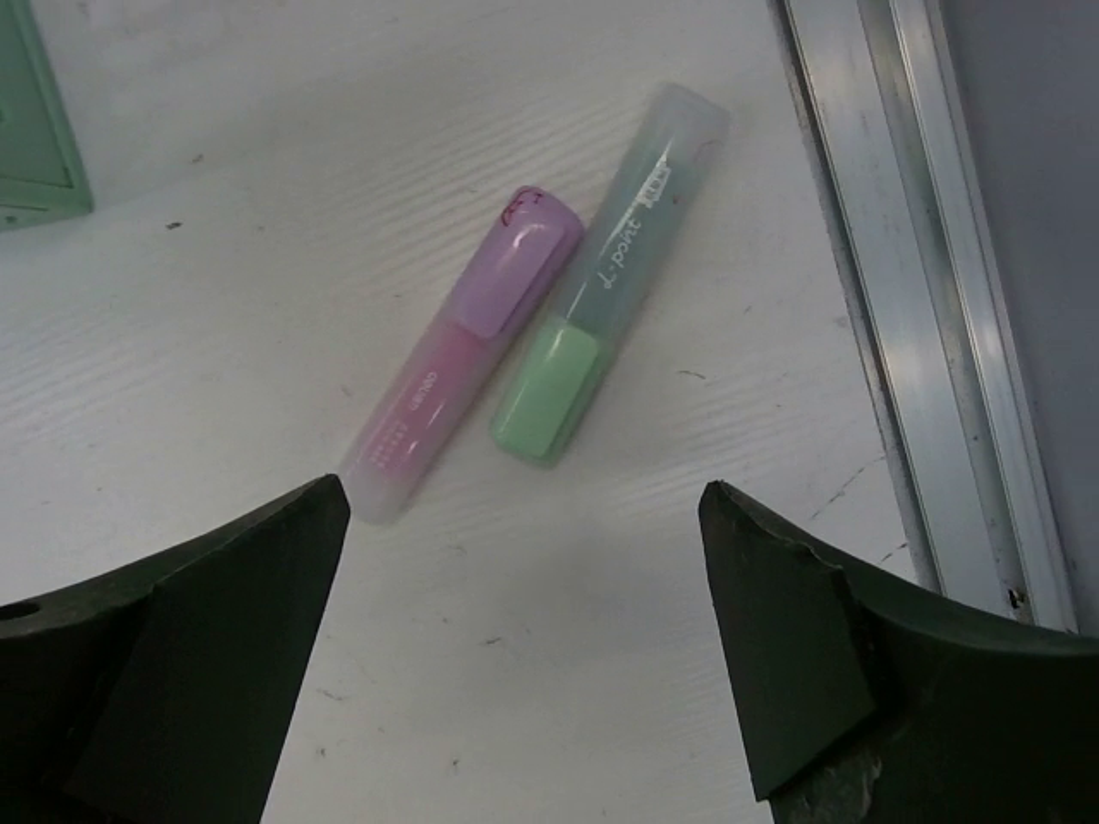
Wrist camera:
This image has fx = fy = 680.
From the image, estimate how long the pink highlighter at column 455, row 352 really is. approximately 12 centimeters
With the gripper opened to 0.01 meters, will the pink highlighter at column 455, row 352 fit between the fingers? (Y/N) N
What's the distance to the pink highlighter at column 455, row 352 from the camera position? approximately 20 centimeters
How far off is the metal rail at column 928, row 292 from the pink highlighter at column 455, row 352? approximately 15 centimeters
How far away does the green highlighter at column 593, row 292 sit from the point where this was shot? approximately 20 centimeters
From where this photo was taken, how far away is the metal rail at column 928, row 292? approximately 22 centimeters
